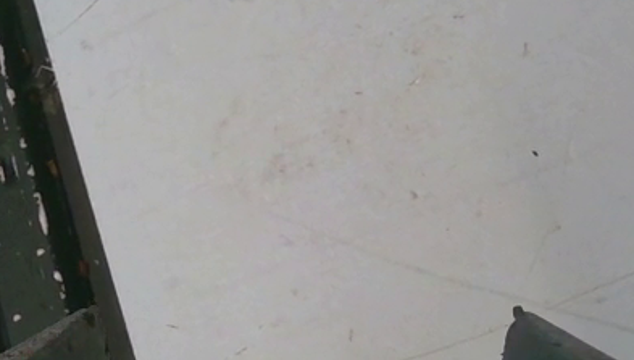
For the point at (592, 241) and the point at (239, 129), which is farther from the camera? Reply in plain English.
The more distant is the point at (239, 129).
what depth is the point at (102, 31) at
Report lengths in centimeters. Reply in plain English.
It's roughly 40.5 centimetres from the lens.
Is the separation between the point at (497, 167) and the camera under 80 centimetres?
yes
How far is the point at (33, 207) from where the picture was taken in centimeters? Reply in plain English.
Maybe 38.9 centimetres.
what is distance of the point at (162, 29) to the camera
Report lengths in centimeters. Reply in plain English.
The point at (162, 29) sits about 39.6 centimetres away.
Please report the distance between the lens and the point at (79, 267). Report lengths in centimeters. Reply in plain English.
Roughly 38.4 centimetres.
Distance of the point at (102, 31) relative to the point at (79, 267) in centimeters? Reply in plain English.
That's roughly 13.5 centimetres.
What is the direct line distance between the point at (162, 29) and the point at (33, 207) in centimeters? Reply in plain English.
It's about 12.3 centimetres.
